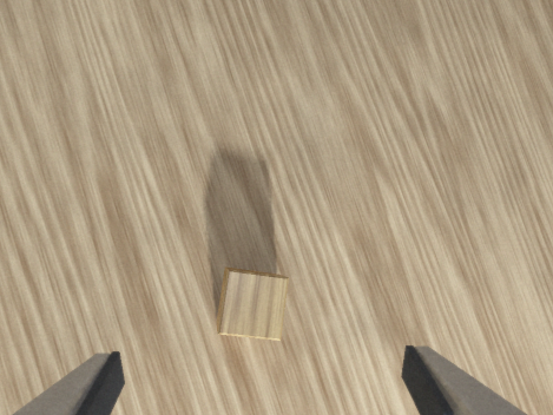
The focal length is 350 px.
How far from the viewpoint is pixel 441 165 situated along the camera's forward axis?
10.64 inches

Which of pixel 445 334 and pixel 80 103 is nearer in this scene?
pixel 80 103

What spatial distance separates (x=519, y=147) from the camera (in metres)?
0.29

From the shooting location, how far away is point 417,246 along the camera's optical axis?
0.846 ft

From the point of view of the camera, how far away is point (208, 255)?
229mm

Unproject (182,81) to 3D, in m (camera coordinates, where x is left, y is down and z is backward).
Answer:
(0.065, -0.086, -0.241)

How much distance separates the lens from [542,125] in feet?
0.96

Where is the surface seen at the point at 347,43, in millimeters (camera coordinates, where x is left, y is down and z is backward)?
(-53, -124, -269)

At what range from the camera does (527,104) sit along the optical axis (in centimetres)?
29.3

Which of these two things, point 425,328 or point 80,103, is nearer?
point 80,103

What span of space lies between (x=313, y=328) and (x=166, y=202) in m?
0.13

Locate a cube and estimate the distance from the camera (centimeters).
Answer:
(251, 304), 19.5 centimeters

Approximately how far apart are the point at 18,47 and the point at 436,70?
296 millimetres

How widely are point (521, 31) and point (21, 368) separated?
0.44m

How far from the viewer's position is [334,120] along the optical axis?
258mm

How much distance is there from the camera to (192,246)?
0.747 ft

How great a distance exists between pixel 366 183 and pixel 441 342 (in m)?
0.13
